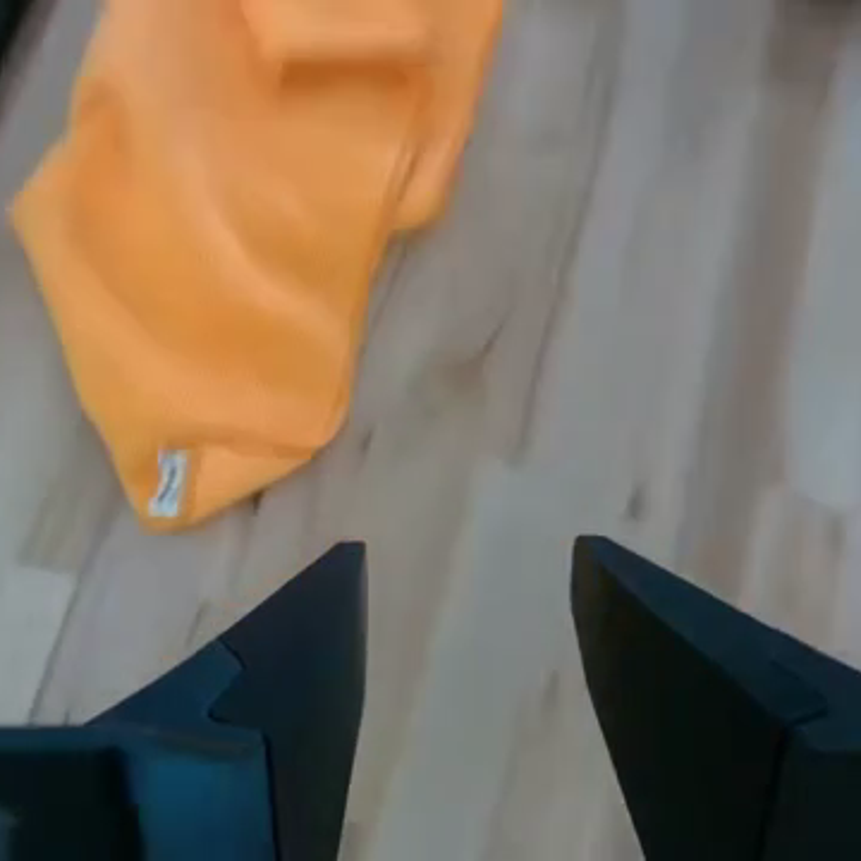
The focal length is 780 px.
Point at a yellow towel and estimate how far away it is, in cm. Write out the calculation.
Position in the image: (257, 147)
Edges: (60, 142), (366, 284)
Apparent size = √((366 - 60)² + (284 - 142)²) = 337 px
Actual size ≈ 12.3 cm
Distance from the camera = focal length · actual size / apparent size = 780 · 12.3 / 337 = 28.5 cm
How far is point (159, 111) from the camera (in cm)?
28.4
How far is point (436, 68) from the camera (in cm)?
33.6
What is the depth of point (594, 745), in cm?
30.9
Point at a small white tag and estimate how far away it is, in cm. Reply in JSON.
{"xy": [166, 498], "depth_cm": 27.9}
